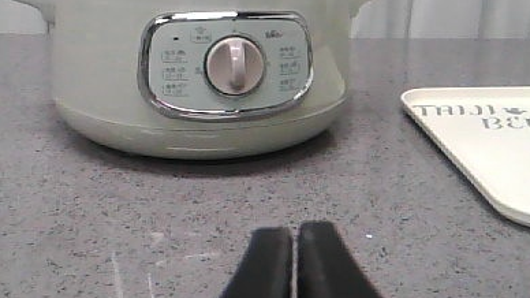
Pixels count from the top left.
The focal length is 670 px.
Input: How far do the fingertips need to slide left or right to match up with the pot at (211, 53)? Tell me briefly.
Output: Just about 46 millimeters left.
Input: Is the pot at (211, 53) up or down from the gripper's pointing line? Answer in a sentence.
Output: Move down.
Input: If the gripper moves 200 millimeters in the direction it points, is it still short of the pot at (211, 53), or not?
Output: Yep
